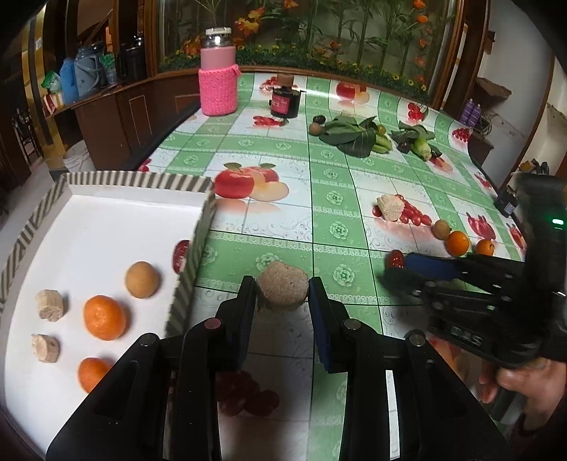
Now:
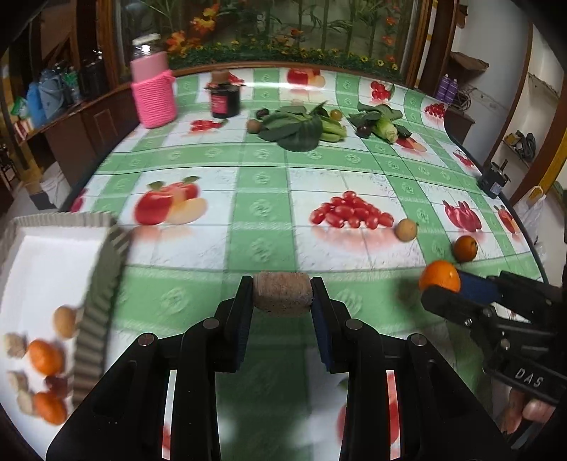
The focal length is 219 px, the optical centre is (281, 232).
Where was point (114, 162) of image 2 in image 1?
[179, 140]
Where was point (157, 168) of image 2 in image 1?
[230, 151]
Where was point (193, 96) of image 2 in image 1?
[249, 93]
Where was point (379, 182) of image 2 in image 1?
[419, 190]
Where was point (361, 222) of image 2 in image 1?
[409, 220]
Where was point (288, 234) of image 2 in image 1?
[358, 221]
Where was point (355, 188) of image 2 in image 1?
[402, 193]
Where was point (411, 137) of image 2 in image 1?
[441, 156]
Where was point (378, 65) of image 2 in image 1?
[408, 84]
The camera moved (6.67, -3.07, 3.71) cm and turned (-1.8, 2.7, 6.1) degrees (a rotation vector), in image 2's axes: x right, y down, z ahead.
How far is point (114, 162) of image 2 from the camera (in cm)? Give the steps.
Match in image 1: (179, 140)
Lens distortion: too large to triangulate
Depth by eye ≈ 26.4 cm
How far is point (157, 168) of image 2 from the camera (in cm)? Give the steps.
Match in image 1: (230, 151)
Lens distortion: too large to triangulate
Depth by eye ≈ 25.3 cm
